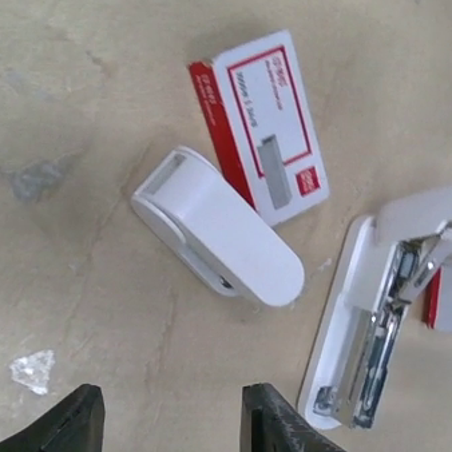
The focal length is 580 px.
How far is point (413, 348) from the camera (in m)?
0.311
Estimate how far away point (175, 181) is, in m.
0.196
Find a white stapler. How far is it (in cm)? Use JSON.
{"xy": [186, 201], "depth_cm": 19.4}
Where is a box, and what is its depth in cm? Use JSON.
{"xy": [249, 80], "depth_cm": 21.1}
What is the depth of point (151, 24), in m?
0.206
